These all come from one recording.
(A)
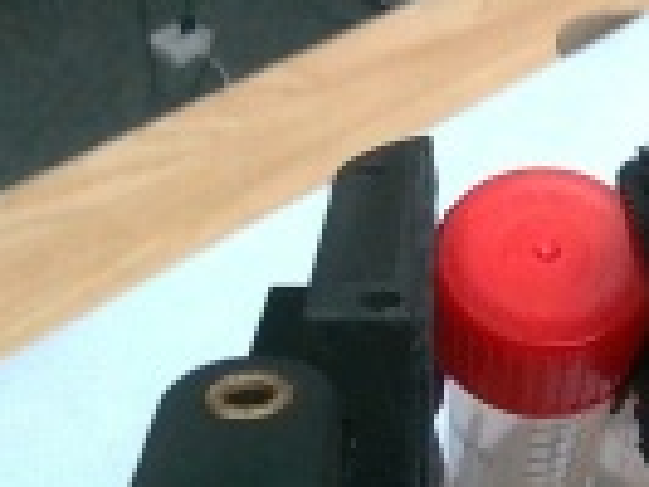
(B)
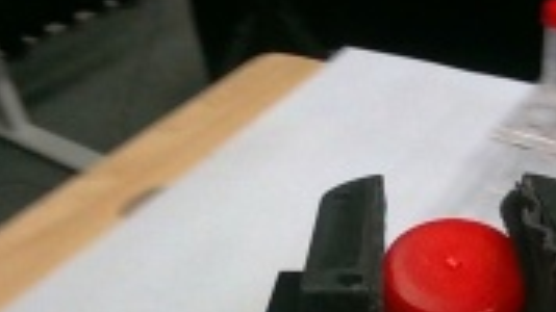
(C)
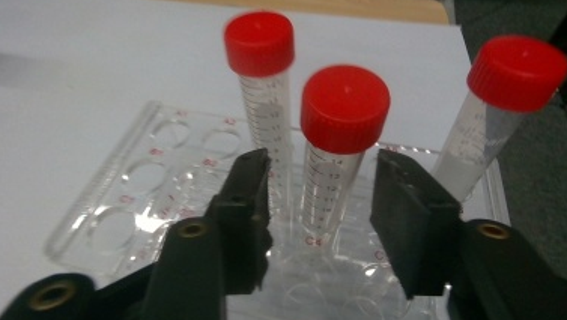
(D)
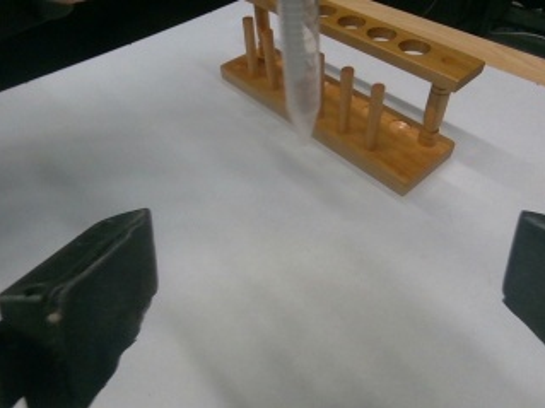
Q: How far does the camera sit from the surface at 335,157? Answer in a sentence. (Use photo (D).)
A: It's 315mm away.
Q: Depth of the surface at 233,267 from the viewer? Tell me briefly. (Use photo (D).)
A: 252mm, roughly.
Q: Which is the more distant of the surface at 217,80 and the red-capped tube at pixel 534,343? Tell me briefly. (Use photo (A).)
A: Probably the surface at 217,80.
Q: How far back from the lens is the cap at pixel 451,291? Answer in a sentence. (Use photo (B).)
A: The depth is 80mm.
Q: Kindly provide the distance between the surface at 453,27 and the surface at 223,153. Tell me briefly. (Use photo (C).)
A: Roughly 288mm in a straight line.
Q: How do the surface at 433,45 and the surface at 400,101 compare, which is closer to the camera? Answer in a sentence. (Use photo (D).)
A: The surface at 433,45 is closer to the camera.
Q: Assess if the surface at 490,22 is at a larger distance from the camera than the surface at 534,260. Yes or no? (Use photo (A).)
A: yes
